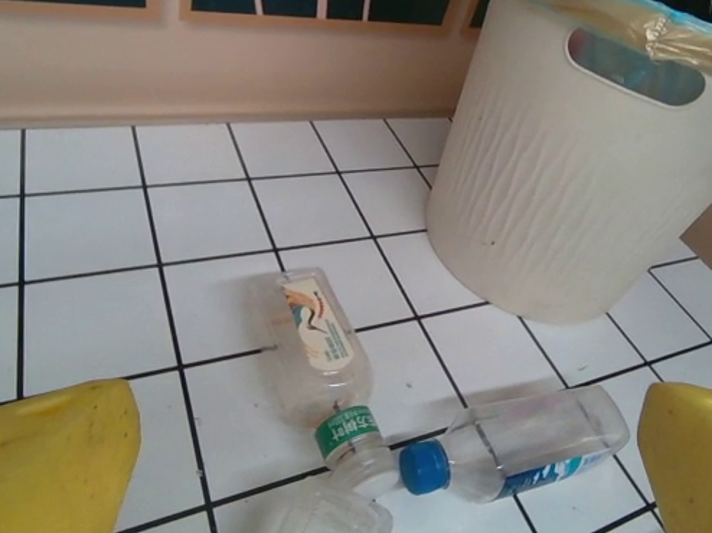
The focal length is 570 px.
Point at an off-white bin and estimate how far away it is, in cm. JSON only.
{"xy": [574, 177], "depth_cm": 41.3}
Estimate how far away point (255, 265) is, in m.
0.50
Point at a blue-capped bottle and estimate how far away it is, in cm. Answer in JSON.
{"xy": [506, 447], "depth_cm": 39.6}
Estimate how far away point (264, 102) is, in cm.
69.3
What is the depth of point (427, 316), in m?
0.50
